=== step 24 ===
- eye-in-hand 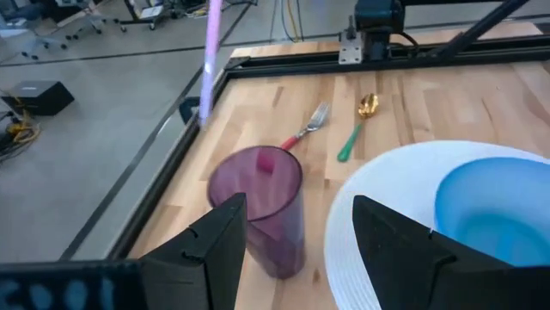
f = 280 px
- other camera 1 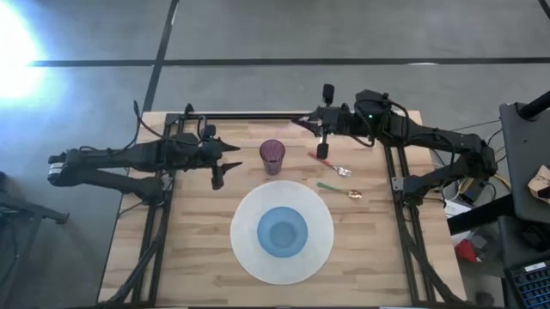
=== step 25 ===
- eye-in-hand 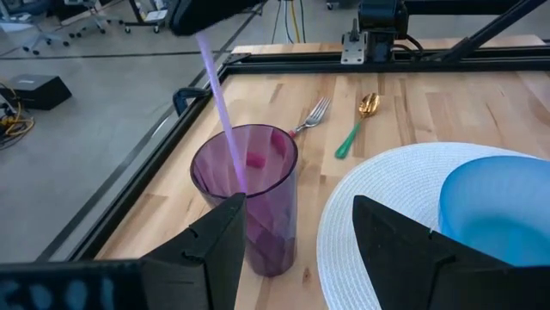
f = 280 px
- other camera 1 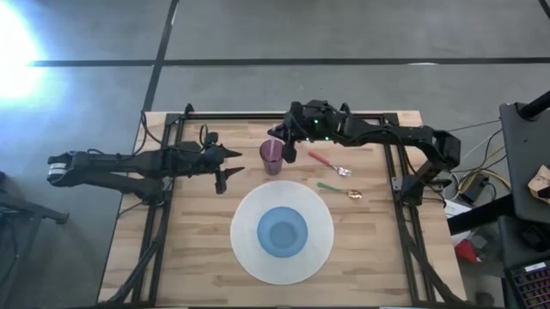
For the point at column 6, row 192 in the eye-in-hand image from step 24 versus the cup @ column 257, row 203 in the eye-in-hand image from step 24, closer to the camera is the cup @ column 257, row 203 in the eye-in-hand image from step 24.
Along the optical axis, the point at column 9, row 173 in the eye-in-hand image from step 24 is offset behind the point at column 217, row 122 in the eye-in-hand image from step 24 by 5.1 feet.
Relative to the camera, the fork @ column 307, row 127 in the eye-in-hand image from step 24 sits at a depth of 1.7 feet.
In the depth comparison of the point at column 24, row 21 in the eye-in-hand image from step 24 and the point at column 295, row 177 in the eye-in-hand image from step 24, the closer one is the point at column 295, row 177 in the eye-in-hand image from step 24.
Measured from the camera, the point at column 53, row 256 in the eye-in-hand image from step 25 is 4.7 feet away.
